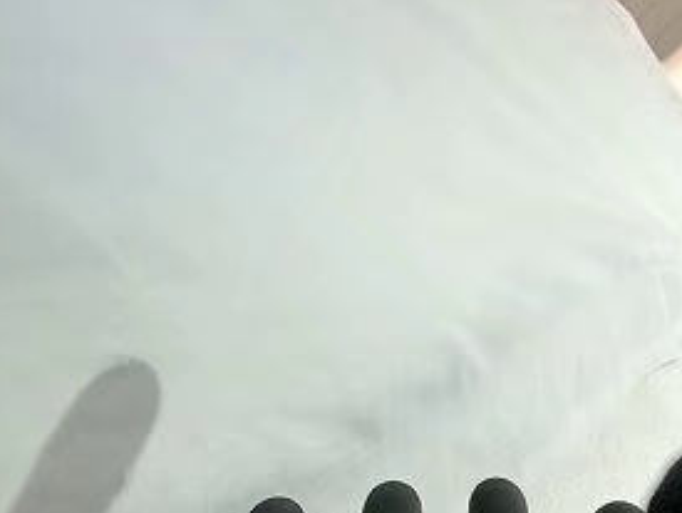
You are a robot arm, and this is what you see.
the surface at [328, 454] observed depth - 20.7 centimetres
distance camera to the surface at [613, 360] - 31.8 centimetres
deeper of the surface at [636, 425] and the surface at [440, 387] - the surface at [636, 425]
3D dist the surface at [328, 454] to the surface at [636, 425] - 16.2 centimetres
